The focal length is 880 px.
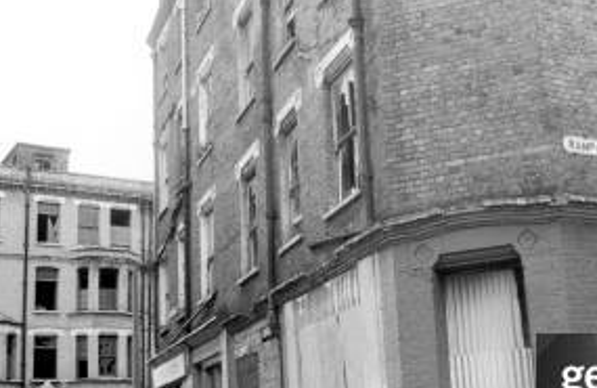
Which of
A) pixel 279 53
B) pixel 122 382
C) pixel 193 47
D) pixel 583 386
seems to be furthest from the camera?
pixel 122 382

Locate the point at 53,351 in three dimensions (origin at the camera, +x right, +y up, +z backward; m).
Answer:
(-11.88, -7.75, -44.97)

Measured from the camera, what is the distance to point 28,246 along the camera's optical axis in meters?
46.0

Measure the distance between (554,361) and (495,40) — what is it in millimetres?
3984

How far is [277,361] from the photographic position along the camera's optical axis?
14276 millimetres

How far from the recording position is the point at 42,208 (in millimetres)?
46988

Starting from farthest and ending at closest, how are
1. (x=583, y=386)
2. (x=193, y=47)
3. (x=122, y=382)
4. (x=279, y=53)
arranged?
1. (x=122, y=382)
2. (x=193, y=47)
3. (x=279, y=53)
4. (x=583, y=386)

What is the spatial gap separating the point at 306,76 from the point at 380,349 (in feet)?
17.3

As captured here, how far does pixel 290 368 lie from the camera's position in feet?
45.2

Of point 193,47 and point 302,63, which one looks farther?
point 193,47

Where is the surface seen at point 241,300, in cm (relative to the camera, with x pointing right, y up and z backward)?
(-106, -205, -1711)

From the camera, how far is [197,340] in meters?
19.6

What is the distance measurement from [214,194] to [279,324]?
5.90m

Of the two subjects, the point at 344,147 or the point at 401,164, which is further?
the point at 344,147

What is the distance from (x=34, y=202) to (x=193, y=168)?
2723 centimetres

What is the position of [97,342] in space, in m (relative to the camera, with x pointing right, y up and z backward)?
(-9.95, -7.49, -45.64)

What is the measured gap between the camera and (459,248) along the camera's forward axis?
33.5 feet

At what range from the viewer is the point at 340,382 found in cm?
1200

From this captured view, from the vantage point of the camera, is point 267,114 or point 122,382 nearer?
point 267,114

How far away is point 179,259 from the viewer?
2286cm

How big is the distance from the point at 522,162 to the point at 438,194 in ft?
3.54

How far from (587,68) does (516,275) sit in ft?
9.13

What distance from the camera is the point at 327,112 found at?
1361 cm
